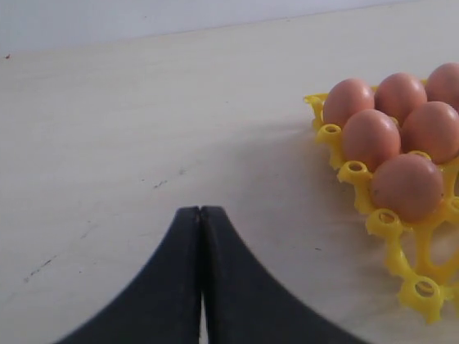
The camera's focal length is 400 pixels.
In the camera's picture, would you move the gripper up or down to point at the tray near [414, 291]? -> down
Is the tray near [414, 291] positioned to the left or right of the gripper in this frame? -> right
If the gripper moves 2in in the direction it points, is it still short of the tray near [414, 291], or not? True or false? -> True.
